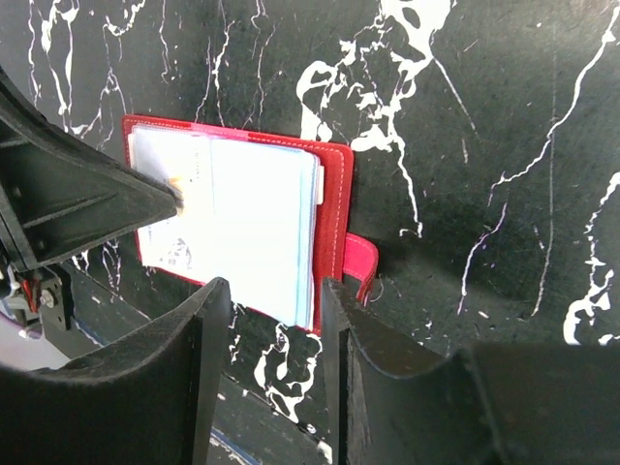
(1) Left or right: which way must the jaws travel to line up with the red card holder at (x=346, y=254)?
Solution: right
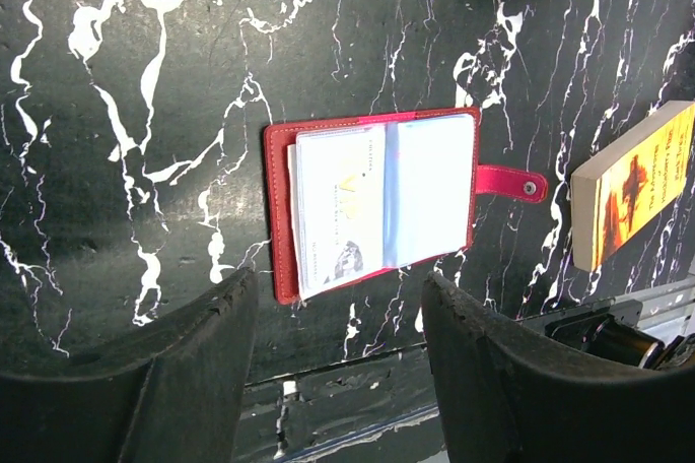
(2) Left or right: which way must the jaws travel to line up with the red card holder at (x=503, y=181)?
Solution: right
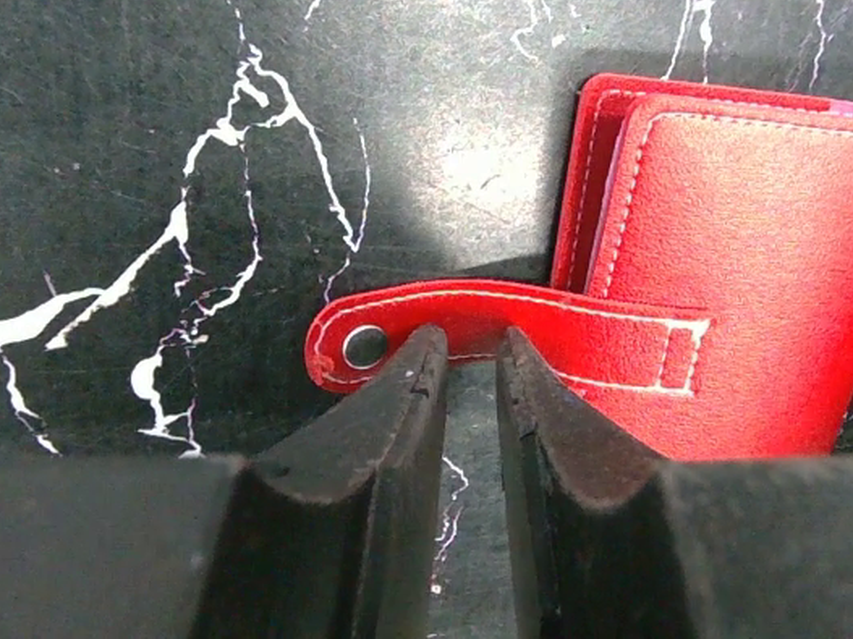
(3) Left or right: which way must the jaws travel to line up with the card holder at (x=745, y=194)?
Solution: right
